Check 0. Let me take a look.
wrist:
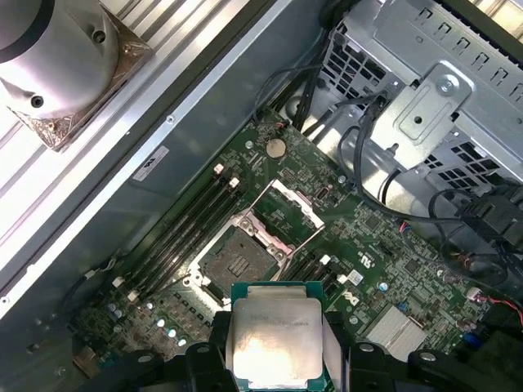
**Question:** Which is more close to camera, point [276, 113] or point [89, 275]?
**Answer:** point [89, 275]

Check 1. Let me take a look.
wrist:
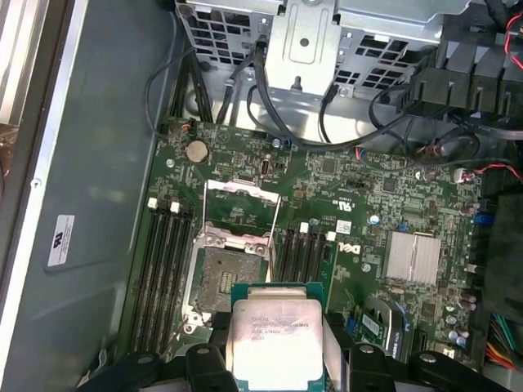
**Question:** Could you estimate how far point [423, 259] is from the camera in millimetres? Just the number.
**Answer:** 283

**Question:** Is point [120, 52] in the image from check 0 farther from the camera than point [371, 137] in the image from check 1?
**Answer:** yes

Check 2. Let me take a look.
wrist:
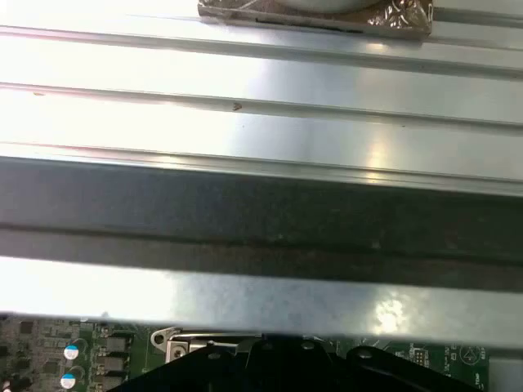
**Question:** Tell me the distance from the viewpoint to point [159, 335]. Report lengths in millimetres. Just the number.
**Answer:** 181

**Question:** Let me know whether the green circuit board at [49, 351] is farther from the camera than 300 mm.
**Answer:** no

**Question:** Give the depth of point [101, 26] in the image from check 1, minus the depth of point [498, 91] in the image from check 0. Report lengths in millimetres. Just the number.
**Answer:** -73

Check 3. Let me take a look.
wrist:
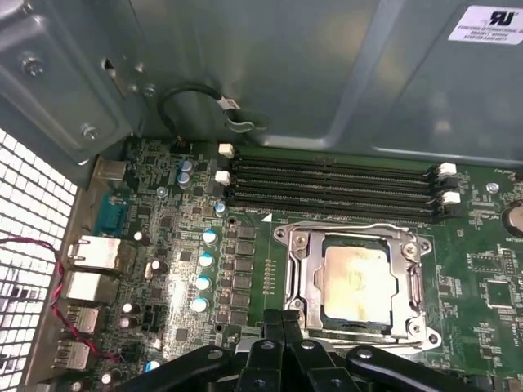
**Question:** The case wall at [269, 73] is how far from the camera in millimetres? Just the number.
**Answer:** 171

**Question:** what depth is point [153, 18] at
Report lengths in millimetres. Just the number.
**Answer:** 142

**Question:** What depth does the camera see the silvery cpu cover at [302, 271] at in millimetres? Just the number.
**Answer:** 198

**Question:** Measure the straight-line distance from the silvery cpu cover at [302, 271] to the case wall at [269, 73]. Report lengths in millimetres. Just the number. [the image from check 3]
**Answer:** 115

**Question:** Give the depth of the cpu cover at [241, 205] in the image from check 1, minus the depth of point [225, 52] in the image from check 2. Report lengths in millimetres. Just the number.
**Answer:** 78

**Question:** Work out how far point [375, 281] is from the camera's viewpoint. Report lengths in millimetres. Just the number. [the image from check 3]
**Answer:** 193

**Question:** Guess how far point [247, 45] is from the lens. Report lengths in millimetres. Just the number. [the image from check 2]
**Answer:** 223

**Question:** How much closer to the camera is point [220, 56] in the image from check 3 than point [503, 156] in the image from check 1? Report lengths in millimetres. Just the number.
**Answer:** 123

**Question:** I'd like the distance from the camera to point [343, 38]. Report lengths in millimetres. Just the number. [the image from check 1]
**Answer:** 241

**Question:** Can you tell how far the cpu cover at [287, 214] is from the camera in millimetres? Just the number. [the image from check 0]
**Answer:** 328

